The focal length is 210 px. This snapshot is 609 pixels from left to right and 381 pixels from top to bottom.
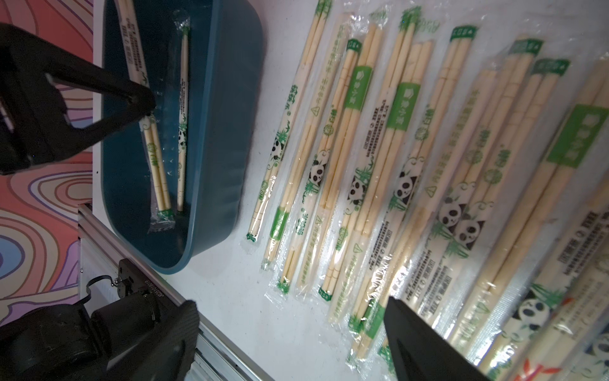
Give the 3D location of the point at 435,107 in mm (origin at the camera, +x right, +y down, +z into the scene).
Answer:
(87, -48, 134)

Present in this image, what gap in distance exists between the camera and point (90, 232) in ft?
1.432

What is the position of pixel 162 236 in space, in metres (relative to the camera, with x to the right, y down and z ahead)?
(-0.158, 0.050, 0.253)

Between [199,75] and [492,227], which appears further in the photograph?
[199,75]

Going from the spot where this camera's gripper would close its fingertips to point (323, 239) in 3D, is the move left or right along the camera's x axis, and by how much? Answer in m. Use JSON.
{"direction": "right", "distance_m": 0.022}

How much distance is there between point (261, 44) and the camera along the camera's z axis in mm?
187

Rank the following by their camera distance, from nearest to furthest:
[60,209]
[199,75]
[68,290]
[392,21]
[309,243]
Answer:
[392,21] → [309,243] → [199,75] → [60,209] → [68,290]

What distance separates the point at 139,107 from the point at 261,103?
102 millimetres

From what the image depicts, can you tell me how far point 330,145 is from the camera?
171 millimetres

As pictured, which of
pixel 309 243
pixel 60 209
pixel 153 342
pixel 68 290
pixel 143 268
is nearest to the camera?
pixel 153 342

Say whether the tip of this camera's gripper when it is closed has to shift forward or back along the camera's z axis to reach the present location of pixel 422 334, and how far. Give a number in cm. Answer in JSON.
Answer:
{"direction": "back", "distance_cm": 2.0}

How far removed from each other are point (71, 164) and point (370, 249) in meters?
0.590

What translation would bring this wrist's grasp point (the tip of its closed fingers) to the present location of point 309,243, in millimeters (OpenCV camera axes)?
(10, -7, 91)

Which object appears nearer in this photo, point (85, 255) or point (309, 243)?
point (309, 243)

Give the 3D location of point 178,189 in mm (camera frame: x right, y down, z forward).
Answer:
(-148, -1, 268)

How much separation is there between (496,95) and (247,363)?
1.015 ft

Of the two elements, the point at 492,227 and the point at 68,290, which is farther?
the point at 68,290

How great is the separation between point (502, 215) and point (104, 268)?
1.928 feet

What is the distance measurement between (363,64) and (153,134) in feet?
0.599

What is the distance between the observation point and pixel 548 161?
111 mm

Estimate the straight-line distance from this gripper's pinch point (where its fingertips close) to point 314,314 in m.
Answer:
0.111

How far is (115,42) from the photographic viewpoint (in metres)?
0.215

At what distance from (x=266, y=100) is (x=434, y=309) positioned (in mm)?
201

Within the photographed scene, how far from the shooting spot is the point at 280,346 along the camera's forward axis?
0.214 meters

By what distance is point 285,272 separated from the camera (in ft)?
0.666

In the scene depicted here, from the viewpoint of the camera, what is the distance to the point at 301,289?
194mm

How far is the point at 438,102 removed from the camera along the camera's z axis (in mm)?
133
